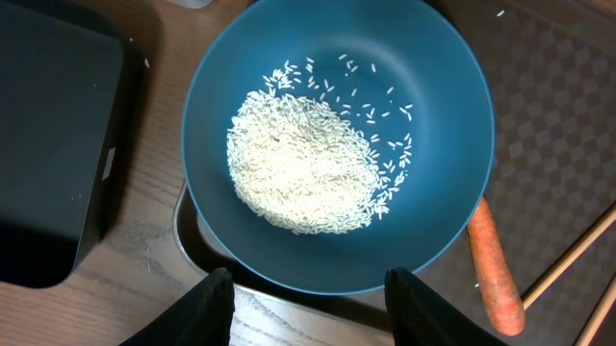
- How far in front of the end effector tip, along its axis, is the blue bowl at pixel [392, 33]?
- Still 16.6 cm.
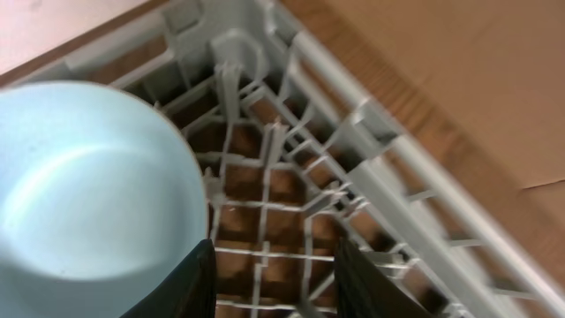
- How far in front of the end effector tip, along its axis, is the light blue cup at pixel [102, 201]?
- Still 6.8 cm.
